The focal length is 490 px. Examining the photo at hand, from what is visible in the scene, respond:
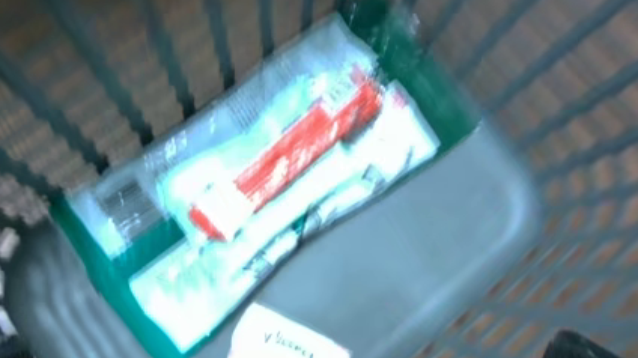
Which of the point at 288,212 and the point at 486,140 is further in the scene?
the point at 486,140

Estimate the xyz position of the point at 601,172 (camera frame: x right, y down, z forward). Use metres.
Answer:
(0.176, -0.004, 0.315)

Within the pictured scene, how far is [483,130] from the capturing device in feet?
1.248

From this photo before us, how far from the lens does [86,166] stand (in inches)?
12.04

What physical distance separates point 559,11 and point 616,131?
0.260ft

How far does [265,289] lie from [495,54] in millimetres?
223

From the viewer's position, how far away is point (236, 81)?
0.357 metres

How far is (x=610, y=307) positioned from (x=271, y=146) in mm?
209

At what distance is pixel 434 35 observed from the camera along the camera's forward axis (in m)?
0.370

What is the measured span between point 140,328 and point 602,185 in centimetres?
31.0

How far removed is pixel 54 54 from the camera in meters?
0.218

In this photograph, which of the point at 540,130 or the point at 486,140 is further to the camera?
the point at 486,140

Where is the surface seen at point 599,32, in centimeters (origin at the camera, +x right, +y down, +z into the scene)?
(15.1, -7.9, 27.3)

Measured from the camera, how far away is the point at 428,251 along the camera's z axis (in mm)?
355

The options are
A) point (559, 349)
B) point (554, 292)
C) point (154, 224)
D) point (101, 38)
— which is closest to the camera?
point (559, 349)

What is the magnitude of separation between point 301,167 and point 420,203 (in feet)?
0.316

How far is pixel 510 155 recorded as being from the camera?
376 millimetres

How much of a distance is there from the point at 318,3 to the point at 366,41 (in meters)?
0.048

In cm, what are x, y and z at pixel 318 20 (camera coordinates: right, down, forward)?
(-0.1, -11.9, 37.0)

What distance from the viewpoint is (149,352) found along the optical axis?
0.316 m

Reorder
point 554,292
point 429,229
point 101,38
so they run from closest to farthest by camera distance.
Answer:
point 101,38 → point 554,292 → point 429,229

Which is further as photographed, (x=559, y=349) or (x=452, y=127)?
(x=452, y=127)

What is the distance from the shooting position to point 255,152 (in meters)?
0.327
